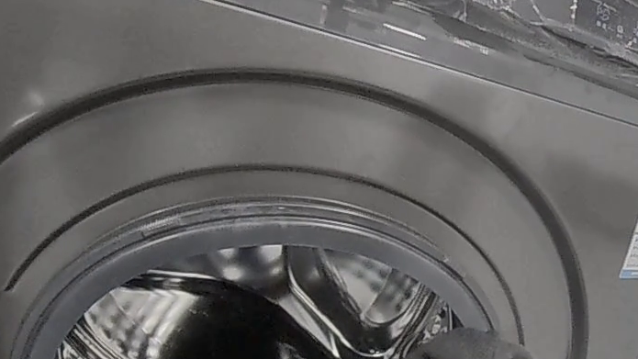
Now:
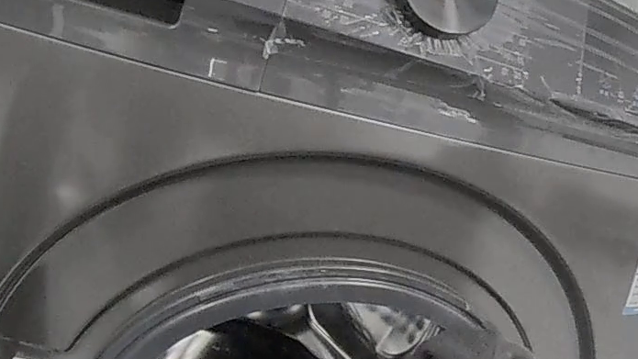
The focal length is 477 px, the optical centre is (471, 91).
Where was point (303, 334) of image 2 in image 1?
[284, 299]
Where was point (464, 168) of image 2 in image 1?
[444, 99]
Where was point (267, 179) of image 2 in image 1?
[224, 100]
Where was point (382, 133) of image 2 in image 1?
[352, 52]
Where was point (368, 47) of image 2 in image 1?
out of view
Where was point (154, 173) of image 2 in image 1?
[101, 88]
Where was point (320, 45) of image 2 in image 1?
out of view
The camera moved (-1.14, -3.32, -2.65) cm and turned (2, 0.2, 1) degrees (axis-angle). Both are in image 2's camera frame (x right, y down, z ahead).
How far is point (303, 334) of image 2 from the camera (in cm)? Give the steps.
Match in image 1: (284, 299)
Lens distortion: too large to triangulate
Depth by eye ≈ 54.4 cm
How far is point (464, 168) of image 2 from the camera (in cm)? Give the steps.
Match in image 1: (444, 99)
Lens distortion: small
Corrected for the turn = (444, 99) rotated by (-2, -0.2, -1) degrees = (443, 116)
Shift in y = 116 - 168 = -52 px
Pixels from centre = 116 - 91 = 25 px
Depth = (focal length * move down - pixels from centre * move ahead) / shift = (477 * (-3.32) - 25 * (-2.65)) / (-52) = (-1583.64 - (-66.25)) / (-52) = -1517.39 / (-52) = 29.2 cm
